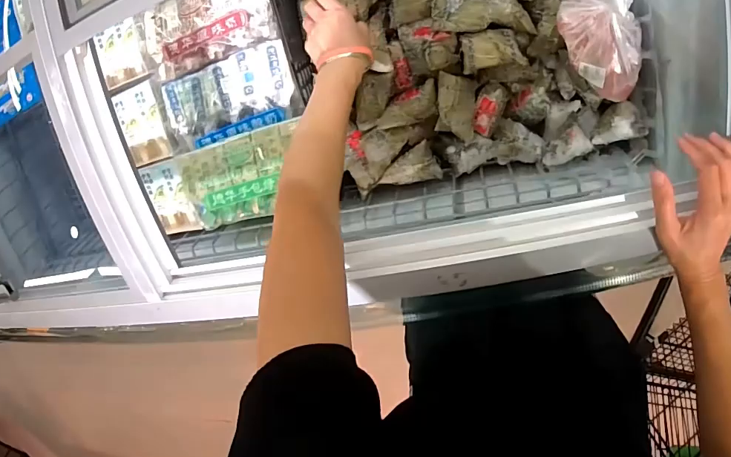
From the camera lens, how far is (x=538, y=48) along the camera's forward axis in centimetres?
59.8

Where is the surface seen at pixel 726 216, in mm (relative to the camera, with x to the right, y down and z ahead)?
(299, -5, 295)

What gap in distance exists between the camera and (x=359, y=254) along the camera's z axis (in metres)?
0.427

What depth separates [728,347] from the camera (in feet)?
0.985

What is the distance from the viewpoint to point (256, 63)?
0.650m

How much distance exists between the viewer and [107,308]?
511mm

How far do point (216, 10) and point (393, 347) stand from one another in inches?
21.61

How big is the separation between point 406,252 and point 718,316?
0.297 metres

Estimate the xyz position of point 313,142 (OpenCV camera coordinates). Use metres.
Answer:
(-0.047, -0.075, 0.397)

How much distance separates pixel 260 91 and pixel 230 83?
0.174 feet

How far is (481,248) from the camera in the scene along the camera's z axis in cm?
39.9

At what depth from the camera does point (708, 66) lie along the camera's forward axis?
379 millimetres

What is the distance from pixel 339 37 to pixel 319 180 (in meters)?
0.225

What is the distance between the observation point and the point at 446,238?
40.7 cm

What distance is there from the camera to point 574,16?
0.490 meters

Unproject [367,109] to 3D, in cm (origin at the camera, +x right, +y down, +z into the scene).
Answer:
(0.0, -17.4, 66.1)
